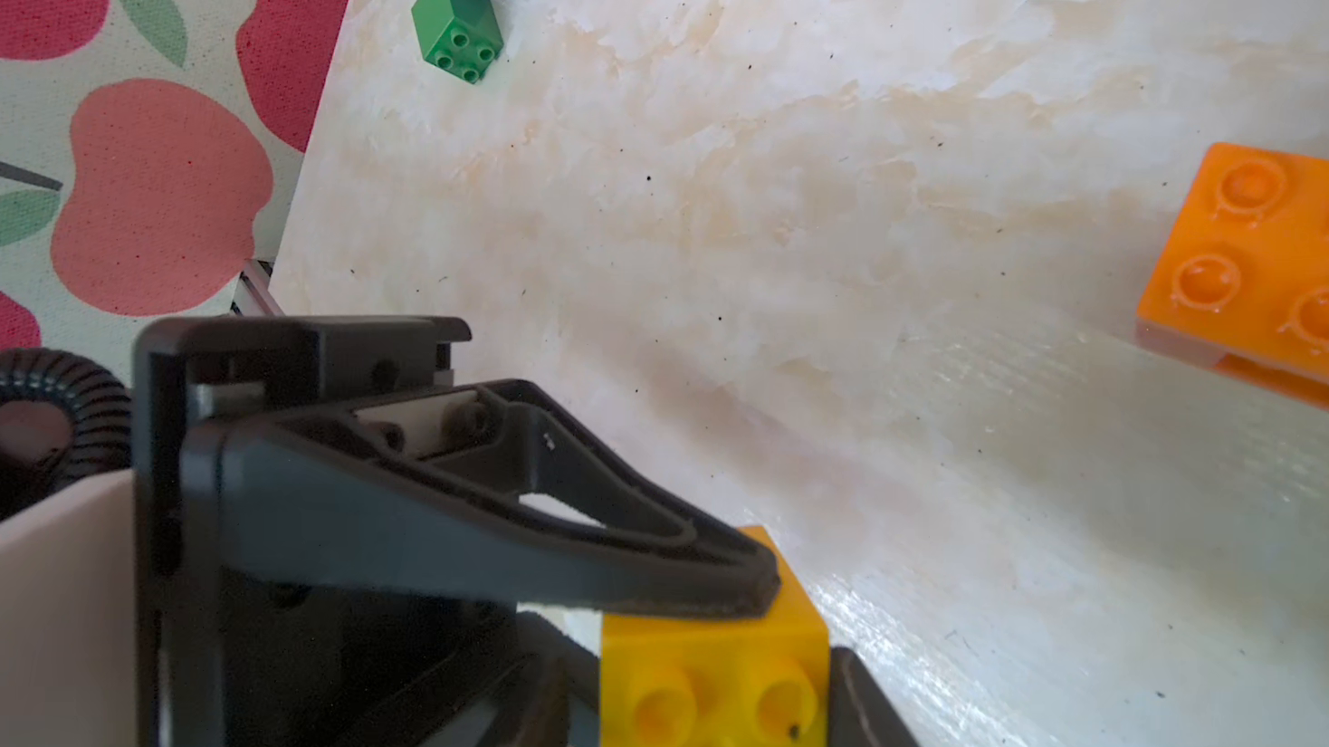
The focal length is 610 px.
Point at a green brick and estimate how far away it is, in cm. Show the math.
Position in the image: (456, 14)
Endpoints: (417, 1), (496, 55)
Size in pixels = sqrt((496 - 417)^2 + (55 - 1)^2) = 96 px
Actual size ≈ 5.3 cm
Distance from the camera = focal length * actual size / size in pixels = 610 * 5.3 / 96 = 33.7 cm
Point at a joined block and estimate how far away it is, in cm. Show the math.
Position in the image: (710, 690)
Endpoints: (601, 714), (826, 716)
Size in pixels = sqrt((826 - 601)^2 + (716 - 714)^2) = 225 px
Actual size ≈ 3.1 cm
Distance from the camera = focal length * actual size / size in pixels = 610 * 3.1 / 225 = 8.4 cm
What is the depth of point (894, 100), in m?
0.205
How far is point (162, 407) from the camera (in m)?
0.095
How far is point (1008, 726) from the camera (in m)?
0.168
